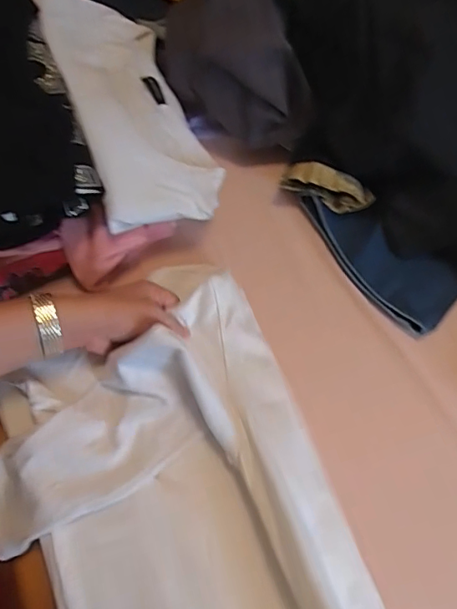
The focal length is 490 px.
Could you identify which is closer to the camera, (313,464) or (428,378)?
(313,464)

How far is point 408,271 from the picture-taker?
614 millimetres

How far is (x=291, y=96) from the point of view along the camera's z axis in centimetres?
59.5

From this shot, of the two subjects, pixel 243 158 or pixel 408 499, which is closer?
pixel 408 499

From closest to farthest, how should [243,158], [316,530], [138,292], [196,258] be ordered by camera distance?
[316,530]
[138,292]
[196,258]
[243,158]

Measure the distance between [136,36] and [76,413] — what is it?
49.9 cm

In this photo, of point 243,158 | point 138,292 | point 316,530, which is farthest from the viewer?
point 243,158

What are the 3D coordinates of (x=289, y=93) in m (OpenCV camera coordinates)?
(0.073, -0.259, 0.592)

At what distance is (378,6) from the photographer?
1.685ft

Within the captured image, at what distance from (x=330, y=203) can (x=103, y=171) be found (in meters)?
0.291

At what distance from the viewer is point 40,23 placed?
575 millimetres

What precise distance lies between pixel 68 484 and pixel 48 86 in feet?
1.386

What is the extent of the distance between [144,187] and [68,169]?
0.089 metres

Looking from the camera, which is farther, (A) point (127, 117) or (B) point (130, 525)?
(A) point (127, 117)

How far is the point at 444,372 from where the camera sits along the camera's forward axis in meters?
0.568

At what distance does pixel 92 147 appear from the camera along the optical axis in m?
0.520

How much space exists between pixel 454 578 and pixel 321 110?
1.762ft

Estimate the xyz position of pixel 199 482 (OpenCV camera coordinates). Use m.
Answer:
(-0.031, 0.179, 0.498)

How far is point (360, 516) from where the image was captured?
22.43 inches

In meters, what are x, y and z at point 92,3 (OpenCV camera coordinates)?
(-0.185, -0.407, 0.636)

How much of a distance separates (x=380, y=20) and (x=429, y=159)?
6.35 inches

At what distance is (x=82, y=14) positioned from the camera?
0.616 meters

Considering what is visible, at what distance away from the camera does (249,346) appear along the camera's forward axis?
1.795 ft
